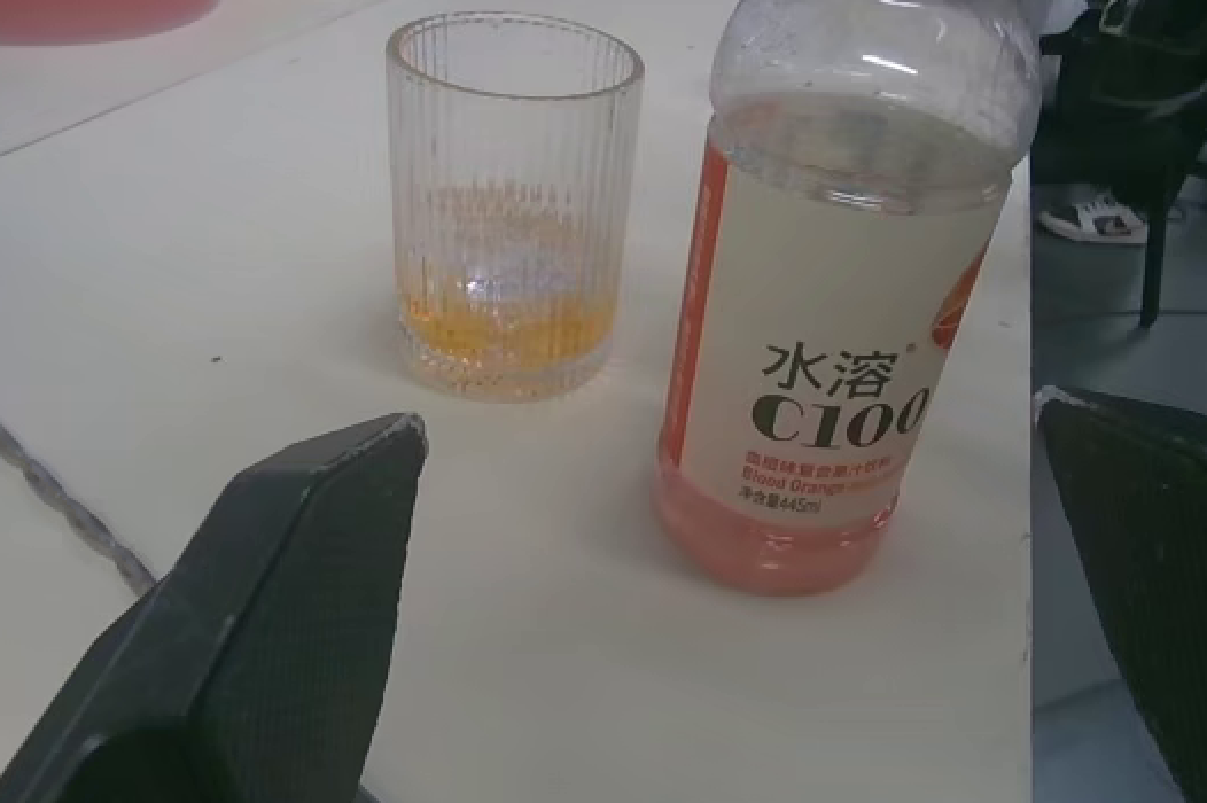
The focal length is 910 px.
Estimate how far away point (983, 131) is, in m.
0.167
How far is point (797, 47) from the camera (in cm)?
16.6
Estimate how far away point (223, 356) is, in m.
0.270
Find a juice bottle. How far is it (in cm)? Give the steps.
Location: (875, 90)
Edge pixels: (704, 166), (999, 209)
Size in the image = √((999 − 704)² + (209 − 166)²) = 298 px
Physical size ≈ 5.9 cm
Depth = focal length × physical size / size in the image = 910 × 5.9 / 298 = 18.0 cm
